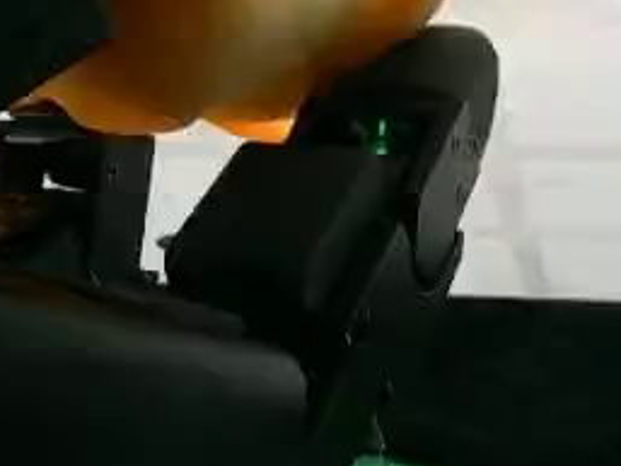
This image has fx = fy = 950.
Question: Give me the depth of pixel [445, 404].
Answer: ~72.7 centimetres.

Question: Can you tell how much farther the camera is from pixel [537, 346] than from pixel [494, 196]?
Answer: ~40.7 centimetres.

Question: Looking at this photo, is pixel [607, 377] or pixel [196, 51] farther from where the picture was taken?
Answer: Pixel [607, 377].

Question: What's the camera depth reading for pixel [540, 10]?
Answer: ~19.5 centimetres.

